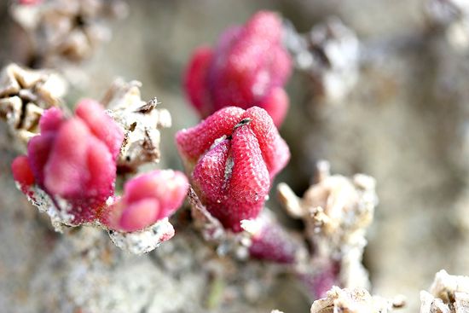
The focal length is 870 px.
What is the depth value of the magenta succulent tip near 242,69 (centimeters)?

8.8 cm

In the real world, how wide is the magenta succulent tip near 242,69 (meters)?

0.011 m

